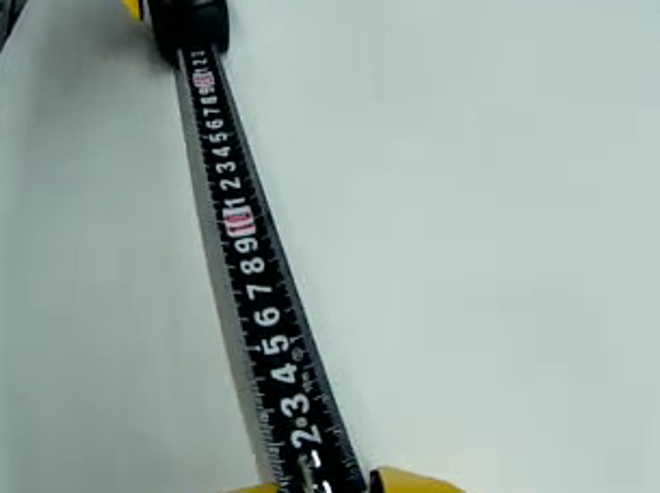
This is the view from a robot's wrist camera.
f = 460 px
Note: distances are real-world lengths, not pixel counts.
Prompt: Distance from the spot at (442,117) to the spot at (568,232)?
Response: About 8.2cm.

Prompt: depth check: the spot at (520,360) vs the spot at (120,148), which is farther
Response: The spot at (120,148).

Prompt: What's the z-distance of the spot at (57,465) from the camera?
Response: About 13.0cm.

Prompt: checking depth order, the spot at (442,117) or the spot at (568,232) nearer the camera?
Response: The spot at (568,232).

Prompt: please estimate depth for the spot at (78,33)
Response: About 29.8cm.

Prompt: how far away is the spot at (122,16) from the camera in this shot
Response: About 30.4cm.

